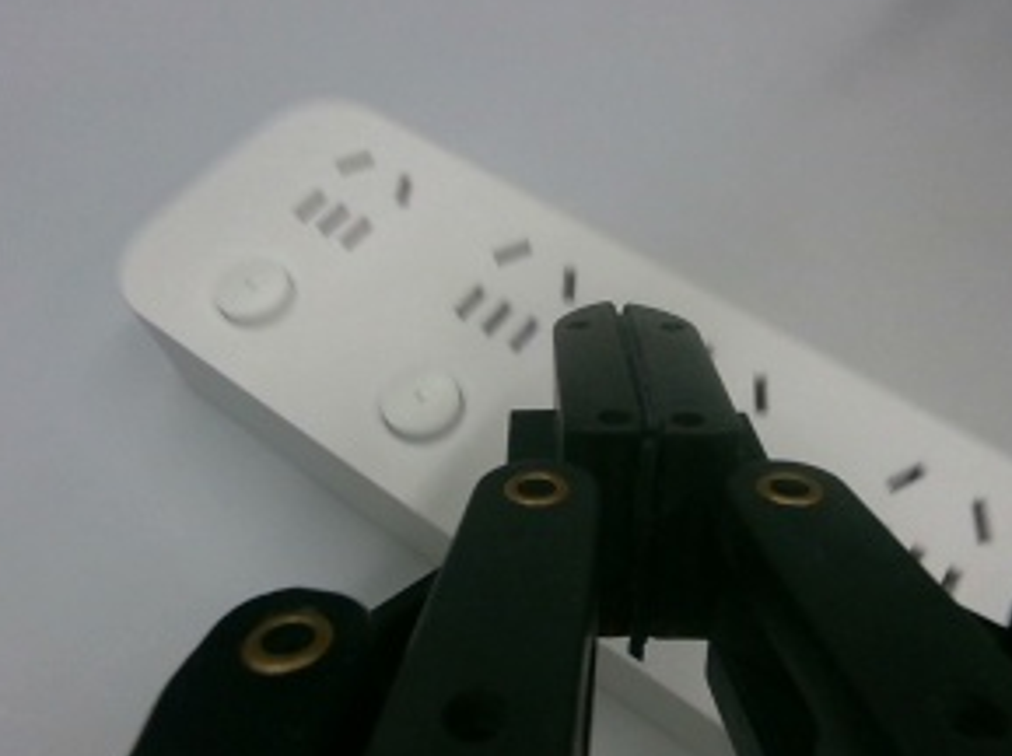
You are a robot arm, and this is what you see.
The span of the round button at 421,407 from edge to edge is 0.5 in.
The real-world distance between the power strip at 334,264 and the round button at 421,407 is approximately 1.5 in.
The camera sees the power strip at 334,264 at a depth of 6.0 in.
